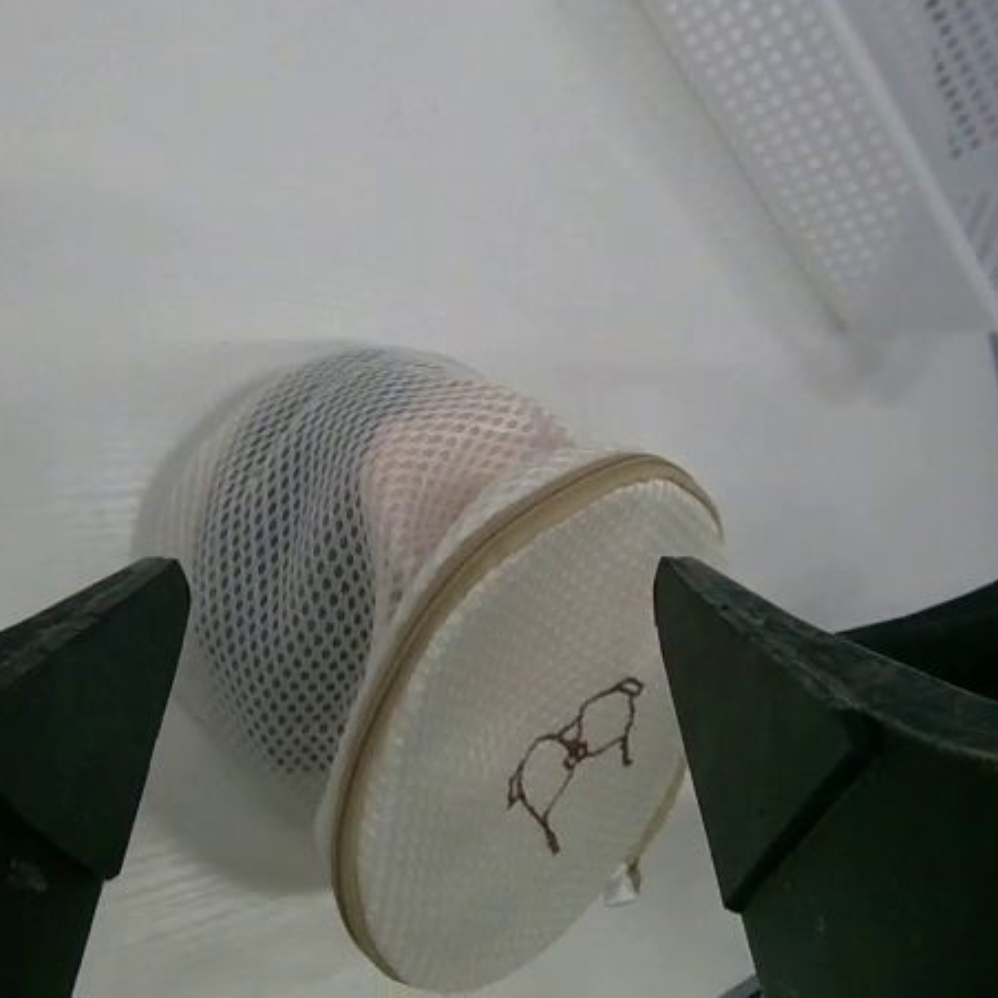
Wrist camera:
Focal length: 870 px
For the basket seen at x=888, y=137, what's the left/right correction for the gripper? Answer: It's 229mm right.
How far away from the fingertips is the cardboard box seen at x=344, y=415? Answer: I don't see any cardboard box in this image.
